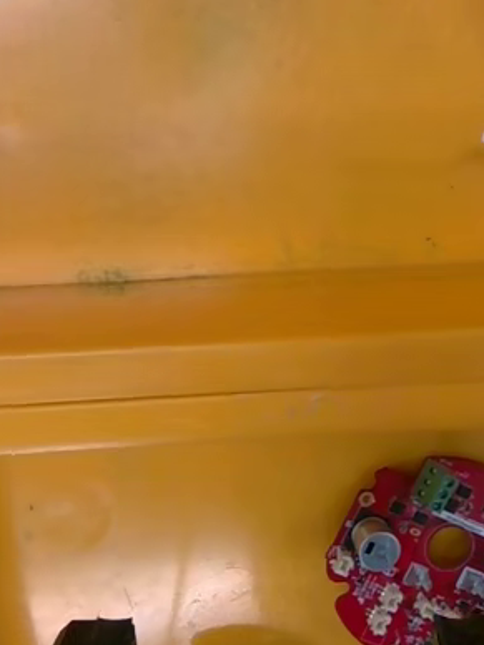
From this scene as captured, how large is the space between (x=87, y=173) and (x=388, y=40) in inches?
4.41

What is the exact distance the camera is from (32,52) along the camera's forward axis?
0.722ft

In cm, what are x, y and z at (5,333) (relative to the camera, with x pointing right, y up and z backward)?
(-7.0, -0.3, -20.1)

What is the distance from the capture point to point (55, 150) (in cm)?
22.9

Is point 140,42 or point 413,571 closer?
point 140,42

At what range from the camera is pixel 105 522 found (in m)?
0.268

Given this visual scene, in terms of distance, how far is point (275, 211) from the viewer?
0.766ft

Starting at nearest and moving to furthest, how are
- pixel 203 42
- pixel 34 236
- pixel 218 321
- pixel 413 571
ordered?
1. pixel 218 321
2. pixel 203 42
3. pixel 34 236
4. pixel 413 571

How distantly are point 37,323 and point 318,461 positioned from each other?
12.0 centimetres

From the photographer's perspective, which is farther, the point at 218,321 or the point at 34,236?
the point at 34,236

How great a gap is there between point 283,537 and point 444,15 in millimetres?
206

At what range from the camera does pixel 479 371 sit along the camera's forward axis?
18.0 centimetres

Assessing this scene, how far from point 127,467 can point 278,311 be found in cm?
10.1

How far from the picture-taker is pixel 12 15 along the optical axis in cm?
21.7

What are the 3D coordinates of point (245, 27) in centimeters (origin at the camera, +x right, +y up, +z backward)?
(0.1, 9.7, -21.6)

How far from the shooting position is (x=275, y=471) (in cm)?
26.1

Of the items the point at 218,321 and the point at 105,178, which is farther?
the point at 105,178

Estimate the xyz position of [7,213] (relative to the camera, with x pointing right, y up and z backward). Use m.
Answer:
(-0.082, 0.038, -0.236)

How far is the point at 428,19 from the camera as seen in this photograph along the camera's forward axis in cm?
21.4

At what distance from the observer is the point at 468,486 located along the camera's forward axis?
0.258 m

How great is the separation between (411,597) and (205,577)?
8.6cm

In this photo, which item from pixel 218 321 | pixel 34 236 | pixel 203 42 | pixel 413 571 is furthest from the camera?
pixel 413 571

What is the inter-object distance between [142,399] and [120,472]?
0.288ft
